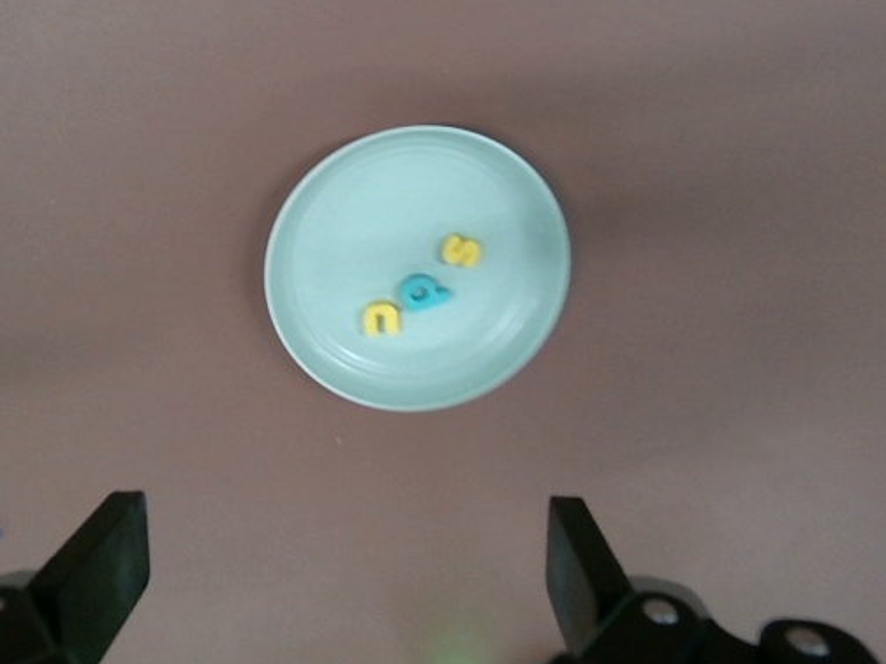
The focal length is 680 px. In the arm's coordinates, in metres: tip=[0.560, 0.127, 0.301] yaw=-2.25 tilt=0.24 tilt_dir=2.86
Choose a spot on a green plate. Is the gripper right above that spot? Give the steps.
Green plate: at (361, 206)
Going straight down, the gripper lands at: (332, 206)
Error right in the picture ≈ 0.019 m
Error up in the picture ≈ -0.003 m
Picture right, in the arm's axes = (cos(yaw), sin(yaw)) = (cos(-2.25), sin(-2.25)) = (-0.628, -0.778)
Picture up, in the arm's axes = (-sin(yaw), cos(yaw)) = (0.778, -0.628)
Move = error right * picture right + error up * picture up = 0.019 * (-0.628, -0.778) + (-0.003) * (0.778, -0.628) = (-0.014, -0.013) m
New position = tip + move = (0.560, 0.127) + (-0.014, -0.013) = (0.546, 0.114) m
Length of the move = sqrt((-0.014)^2 + (-0.013)^2) = 0.019 m
Lined up (within 0.02 m)? 0.019 < 0.02, so yes
